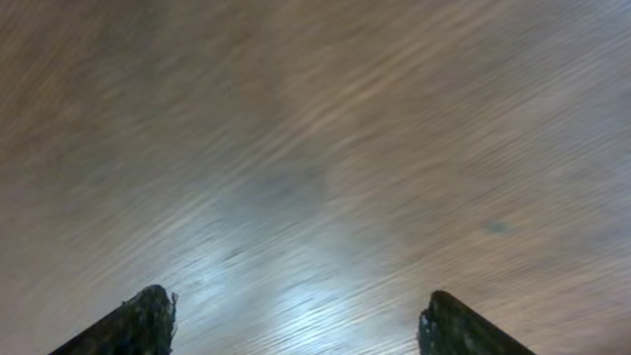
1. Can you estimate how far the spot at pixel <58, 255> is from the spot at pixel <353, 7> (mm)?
169
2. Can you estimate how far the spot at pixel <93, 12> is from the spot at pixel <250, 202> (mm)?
81
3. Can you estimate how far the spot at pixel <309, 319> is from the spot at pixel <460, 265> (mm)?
66
